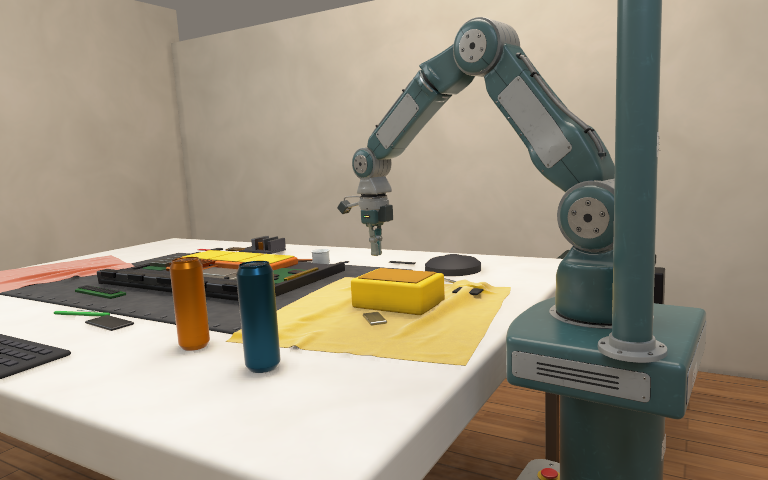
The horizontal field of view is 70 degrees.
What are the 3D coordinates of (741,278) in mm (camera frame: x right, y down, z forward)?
(1637, 176, 2509)

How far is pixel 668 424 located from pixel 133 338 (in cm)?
201.0

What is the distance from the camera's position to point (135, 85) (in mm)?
3844

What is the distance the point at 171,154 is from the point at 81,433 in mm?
3566

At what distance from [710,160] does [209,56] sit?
10.571 ft

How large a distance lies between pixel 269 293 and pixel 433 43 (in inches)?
96.16

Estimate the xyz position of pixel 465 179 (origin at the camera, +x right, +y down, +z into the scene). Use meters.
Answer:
(0.461, -0.342, 3.099)

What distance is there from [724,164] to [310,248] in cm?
188.9

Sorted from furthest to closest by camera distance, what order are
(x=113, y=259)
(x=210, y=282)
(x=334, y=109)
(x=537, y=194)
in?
(x=334, y=109) → (x=537, y=194) → (x=113, y=259) → (x=210, y=282)

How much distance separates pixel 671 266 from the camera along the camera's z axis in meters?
2.646

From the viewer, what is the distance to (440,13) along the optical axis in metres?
3.014

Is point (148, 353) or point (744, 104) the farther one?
point (744, 104)

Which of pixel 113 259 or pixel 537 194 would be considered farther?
pixel 537 194

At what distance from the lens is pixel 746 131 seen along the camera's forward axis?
2.409m

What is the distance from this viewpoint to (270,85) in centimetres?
368.3

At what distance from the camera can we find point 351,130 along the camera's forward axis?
3422mm

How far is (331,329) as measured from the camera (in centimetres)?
123.0

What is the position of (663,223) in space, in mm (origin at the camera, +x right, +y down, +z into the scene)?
(1343, -79, 2632)

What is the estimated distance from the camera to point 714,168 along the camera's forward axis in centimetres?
249.1

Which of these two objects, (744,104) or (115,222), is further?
(115,222)

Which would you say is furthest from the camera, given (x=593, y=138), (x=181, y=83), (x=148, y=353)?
(x=181, y=83)

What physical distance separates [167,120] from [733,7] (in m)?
3.565

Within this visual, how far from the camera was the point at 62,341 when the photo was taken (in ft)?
4.081
